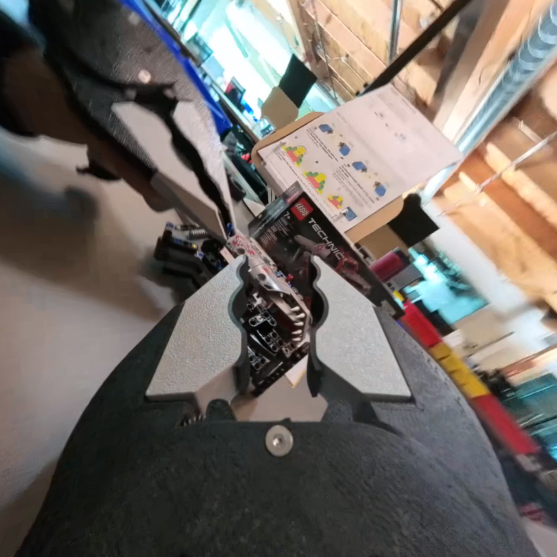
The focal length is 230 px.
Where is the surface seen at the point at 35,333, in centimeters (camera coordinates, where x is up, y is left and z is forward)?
(-3.0, 13.1, 12.6)

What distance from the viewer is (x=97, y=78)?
0.133 meters

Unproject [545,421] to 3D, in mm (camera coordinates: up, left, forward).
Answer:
(-2770, -5189, 4541)

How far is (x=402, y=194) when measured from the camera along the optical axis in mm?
533

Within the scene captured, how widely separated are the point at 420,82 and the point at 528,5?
8.716 ft

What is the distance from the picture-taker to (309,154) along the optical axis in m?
0.559

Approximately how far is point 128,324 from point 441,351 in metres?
1.935

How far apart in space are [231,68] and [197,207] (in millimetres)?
6267

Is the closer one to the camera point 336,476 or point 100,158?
point 336,476

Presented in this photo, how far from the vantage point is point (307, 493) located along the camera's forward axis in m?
0.043

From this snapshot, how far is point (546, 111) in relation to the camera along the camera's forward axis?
2.826 metres

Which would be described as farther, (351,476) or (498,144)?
(498,144)

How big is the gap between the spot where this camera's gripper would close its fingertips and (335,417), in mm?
108

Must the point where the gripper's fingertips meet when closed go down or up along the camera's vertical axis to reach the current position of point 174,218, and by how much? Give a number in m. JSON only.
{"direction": "up", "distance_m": 0.063}

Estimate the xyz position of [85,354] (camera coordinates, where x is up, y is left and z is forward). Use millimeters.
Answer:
(-45, 113, 137)

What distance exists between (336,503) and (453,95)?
14.141 ft

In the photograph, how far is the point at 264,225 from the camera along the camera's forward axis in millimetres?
447

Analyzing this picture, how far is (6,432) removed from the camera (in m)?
0.099

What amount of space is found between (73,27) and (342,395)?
0.221 metres

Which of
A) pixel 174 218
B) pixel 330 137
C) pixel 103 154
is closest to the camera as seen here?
pixel 103 154

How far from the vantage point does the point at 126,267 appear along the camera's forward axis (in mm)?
199

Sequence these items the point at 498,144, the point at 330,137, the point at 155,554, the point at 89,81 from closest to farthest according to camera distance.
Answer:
the point at 155,554, the point at 89,81, the point at 330,137, the point at 498,144

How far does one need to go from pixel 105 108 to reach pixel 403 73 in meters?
6.208

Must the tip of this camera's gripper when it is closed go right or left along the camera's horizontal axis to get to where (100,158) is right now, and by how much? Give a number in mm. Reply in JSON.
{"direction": "left", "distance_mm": 138}

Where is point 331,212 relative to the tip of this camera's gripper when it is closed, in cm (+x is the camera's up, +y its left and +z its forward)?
(13.3, -11.8, 37.0)

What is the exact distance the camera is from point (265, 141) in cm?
56.8

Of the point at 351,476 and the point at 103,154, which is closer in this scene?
the point at 351,476
